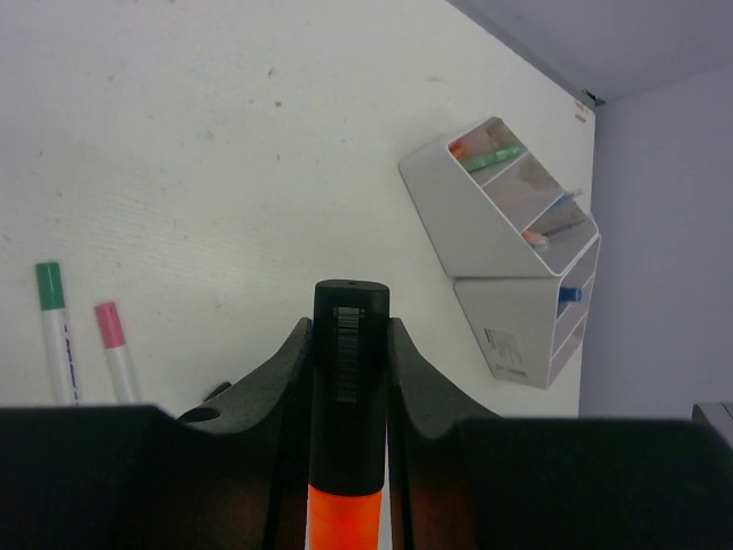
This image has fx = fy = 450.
[request] What distance is the surface at (199, 264) from the camera at (cm)?
[reply] The surface at (199, 264) lies at roughly 34.5 centimeters from the camera.
[request] delta depth the surface at (410, 128) vs the surface at (67, 159) (cm)?
[reply] How much farther the surface at (410, 128) is than the surface at (67, 159) from the camera: 18.6 centimeters.
[request] How far is the surface at (70, 399) from me, looking through this camera (cm)?
[reply] From the viewpoint of this photo, the surface at (70, 399) is 28.4 centimeters away.
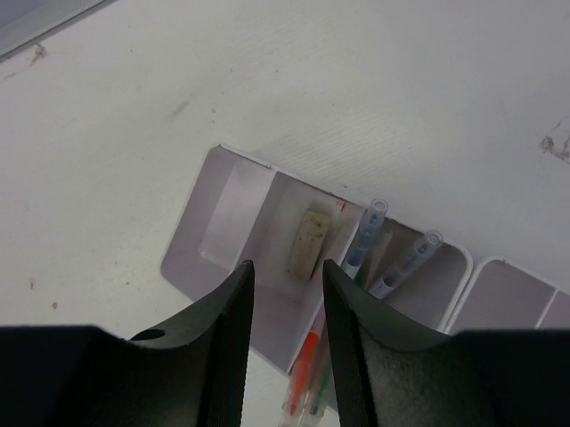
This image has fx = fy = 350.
[request] What distance is the surface at (517, 325) from the camera at (cm)?
[reply] The surface at (517, 325) lies at roughly 16.9 centimeters from the camera.
[request] delta depth the surface at (532, 76) vs the surface at (238, 296) (cm)?
[reply] How much farther the surface at (532, 76) is than the surface at (238, 296) from the camera: 15.9 centimeters.
[request] How far is the surface at (67, 186) from me, looking through this camera (cm)?
[reply] From the viewpoint of this photo, the surface at (67, 186) is 29.9 centimeters away.
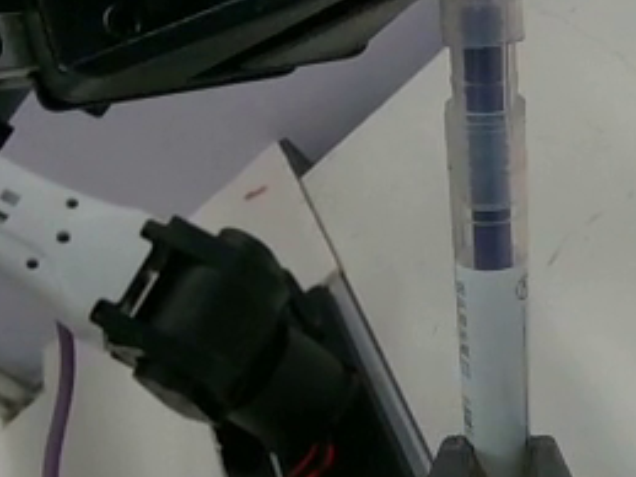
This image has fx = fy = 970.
[request] What distance is the surface at (89, 411) from the camera at (cm)?
[reply] The surface at (89, 411) lies at roughly 76.9 centimeters from the camera.
[request] delta depth the surface at (327, 148) vs the surface at (612, 301) (cm)?
[reply] How much farther the surface at (327, 148) is than the surface at (612, 301) from the camera: 33.8 centimeters.
[request] How far is the surface at (504, 456) from me, looking through this camera (cm)?
[reply] From the viewpoint of this photo, the surface at (504, 456) is 12.9 centimeters away.
